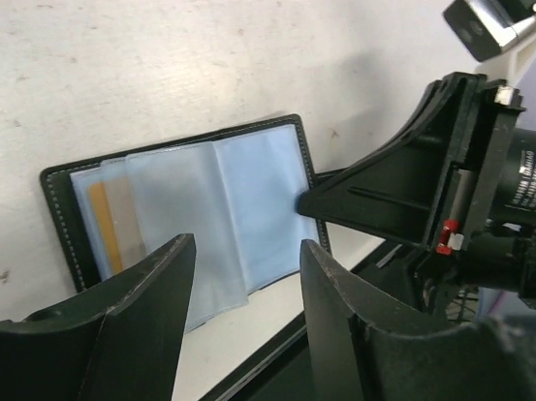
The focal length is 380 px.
With the gripper as reference, the card holder at x=57, y=183 sits to the left.
Moving straight along its axis, the tool tip reaches the level of the card holder at x=57, y=183 after 3 centimetres.
